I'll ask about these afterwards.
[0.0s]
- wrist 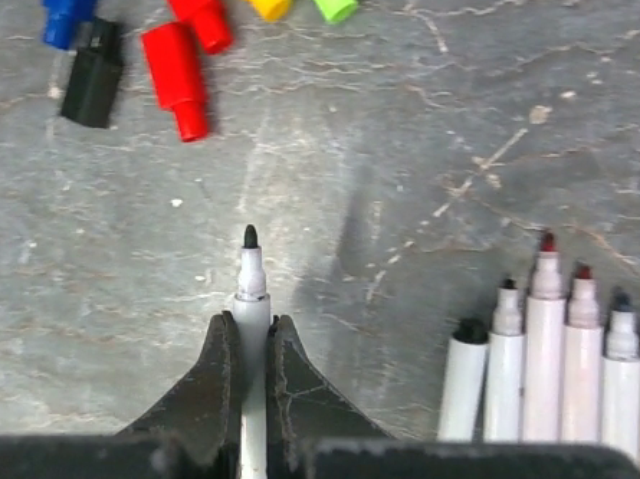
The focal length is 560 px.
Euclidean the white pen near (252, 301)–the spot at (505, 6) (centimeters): 10.0
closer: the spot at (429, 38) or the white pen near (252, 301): white pen near (252, 301)
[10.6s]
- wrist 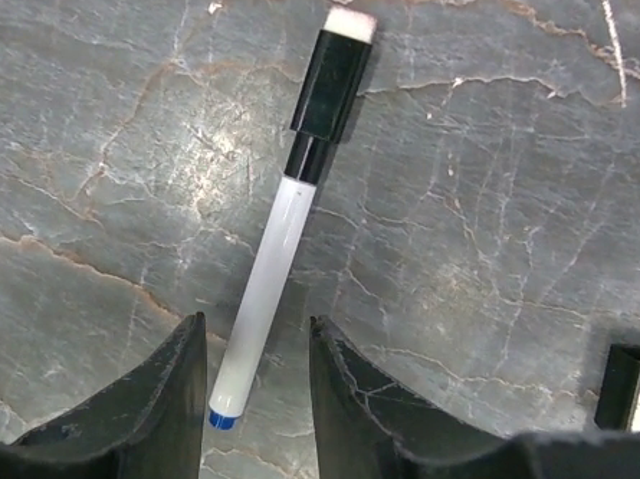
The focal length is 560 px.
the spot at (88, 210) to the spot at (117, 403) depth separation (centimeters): 6.8
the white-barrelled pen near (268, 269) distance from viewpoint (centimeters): 14.5
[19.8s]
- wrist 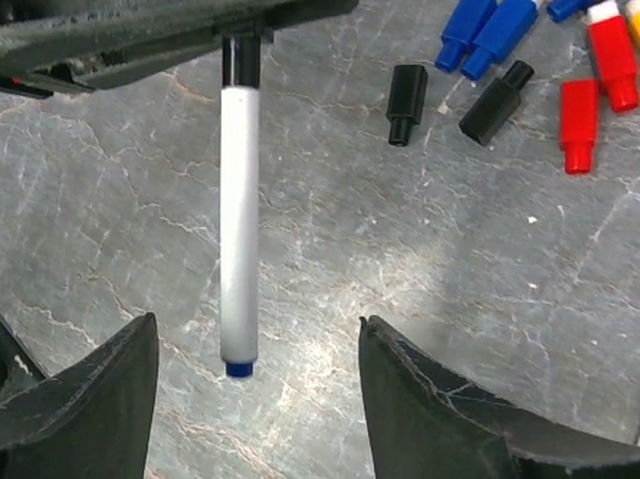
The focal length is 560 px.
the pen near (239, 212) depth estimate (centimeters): 13.3
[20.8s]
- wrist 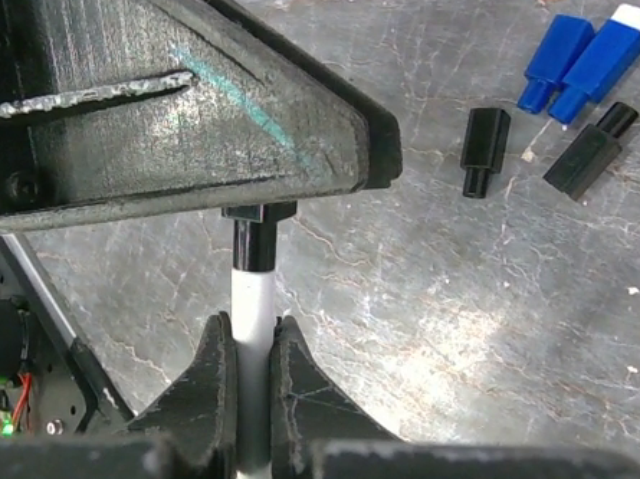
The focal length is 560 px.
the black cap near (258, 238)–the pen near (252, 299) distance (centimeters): 1.3
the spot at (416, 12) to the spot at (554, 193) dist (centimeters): 10.2
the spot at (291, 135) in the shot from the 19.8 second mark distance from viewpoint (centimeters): 27.5
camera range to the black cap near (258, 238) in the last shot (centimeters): 11.2
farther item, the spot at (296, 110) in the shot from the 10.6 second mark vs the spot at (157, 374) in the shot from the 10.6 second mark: spot at (296, 110) in the shot from the 10.6 second mark
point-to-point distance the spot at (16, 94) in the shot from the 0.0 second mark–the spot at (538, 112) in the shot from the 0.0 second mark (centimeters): 17.1
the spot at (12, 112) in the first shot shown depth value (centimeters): 19.5
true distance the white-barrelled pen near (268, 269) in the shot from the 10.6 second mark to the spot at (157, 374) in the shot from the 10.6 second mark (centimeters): 5.2
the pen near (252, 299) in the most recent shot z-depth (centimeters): 11.4
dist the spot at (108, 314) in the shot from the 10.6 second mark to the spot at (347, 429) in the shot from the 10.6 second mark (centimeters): 9.9
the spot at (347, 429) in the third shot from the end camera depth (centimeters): 8.2
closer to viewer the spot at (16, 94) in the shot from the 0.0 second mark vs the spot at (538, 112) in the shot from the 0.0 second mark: spot at (538, 112) in the shot from the 0.0 second mark
